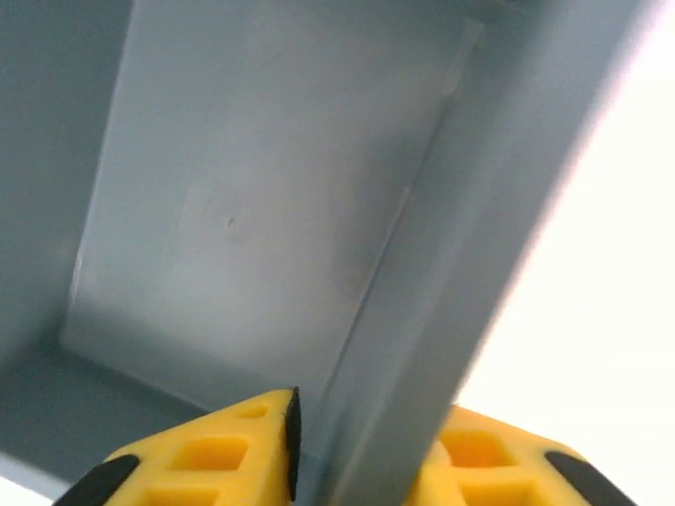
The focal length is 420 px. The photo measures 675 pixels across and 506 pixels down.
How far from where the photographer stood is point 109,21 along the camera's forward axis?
160 mm

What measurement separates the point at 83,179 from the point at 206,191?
0.172 ft

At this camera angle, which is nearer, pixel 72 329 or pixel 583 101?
pixel 583 101

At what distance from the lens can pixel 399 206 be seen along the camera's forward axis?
0.166 meters

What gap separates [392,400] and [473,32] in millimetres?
143

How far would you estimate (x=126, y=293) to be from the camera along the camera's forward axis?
0.193 meters

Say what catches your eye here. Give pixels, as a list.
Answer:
- dark grey plastic bin (475, 211)

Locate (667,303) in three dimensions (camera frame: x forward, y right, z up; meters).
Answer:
(0.159, 0.129, -0.019)

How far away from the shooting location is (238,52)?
0.163 m

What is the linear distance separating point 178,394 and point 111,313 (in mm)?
51

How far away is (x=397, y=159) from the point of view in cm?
16.3

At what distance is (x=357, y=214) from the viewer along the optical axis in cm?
16.9

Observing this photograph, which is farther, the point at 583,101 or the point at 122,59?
the point at 122,59

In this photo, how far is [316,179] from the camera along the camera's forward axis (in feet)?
0.554

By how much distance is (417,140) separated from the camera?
0.525ft

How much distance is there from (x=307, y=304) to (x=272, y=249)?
28mm

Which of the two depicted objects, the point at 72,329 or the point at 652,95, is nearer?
the point at 652,95

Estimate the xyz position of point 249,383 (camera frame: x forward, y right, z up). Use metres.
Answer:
(0.193, -0.039, -0.060)
